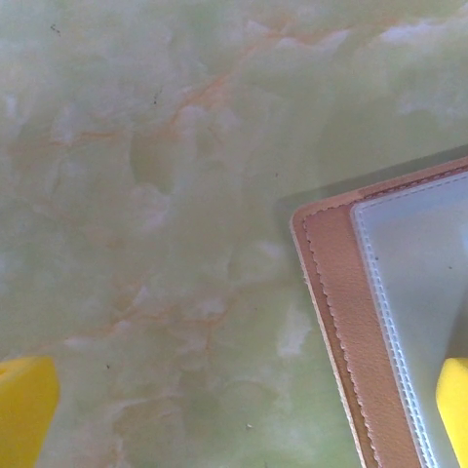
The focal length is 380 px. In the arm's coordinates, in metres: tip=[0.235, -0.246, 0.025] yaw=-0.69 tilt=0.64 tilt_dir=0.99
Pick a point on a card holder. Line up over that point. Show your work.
Card holder: at (429, 263)
Spot straight below the gripper: (250, 345)
Error right in the image ≈ 0.048 m
Error up in the image ≈ 0.023 m
Image right, in the arm's axes = (cos(yaw), sin(yaw)) = (cos(-0.69), sin(-0.69)) = (0.771, -0.637)
Image up, in the arm's axes = (-sin(yaw), cos(yaw)) = (0.637, 0.771)
Move = error right × image right + error up × image up = 0.048 × (0.771, -0.637) + 0.023 × (0.637, 0.771) = (0.052, -0.013) m
Target = tip + move = (0.235, -0.246) + (0.052, -0.013) = (0.287, -0.259) m
Distance to move = √(0.052² + (-0.013)²) = 0.054 m
Lined up before the move (within 0.02 m)? 0.054 ≥ 0.02, so no
